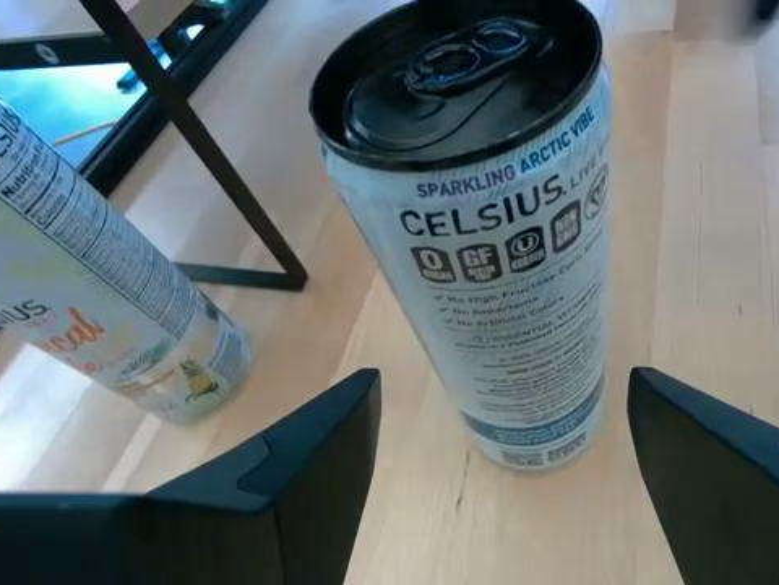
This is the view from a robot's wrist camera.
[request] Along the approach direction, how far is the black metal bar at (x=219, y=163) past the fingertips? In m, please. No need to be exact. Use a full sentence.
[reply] The fingertips would draw level with the black metal bar at (x=219, y=163) after a forward move of 0.13 metres.
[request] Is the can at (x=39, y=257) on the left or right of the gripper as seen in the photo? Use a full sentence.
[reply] In this image, the can at (x=39, y=257) sits on the gripper's left.
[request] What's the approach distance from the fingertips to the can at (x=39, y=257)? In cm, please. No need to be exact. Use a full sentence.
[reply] Looking down the gripper's axis, the fingertips are behind the can at (x=39, y=257) by 6 centimetres.
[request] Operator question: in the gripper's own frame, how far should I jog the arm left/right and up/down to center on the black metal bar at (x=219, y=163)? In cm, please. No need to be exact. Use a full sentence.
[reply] It's 11 centimetres to the left and 3 centimetres up in the gripper's frame.
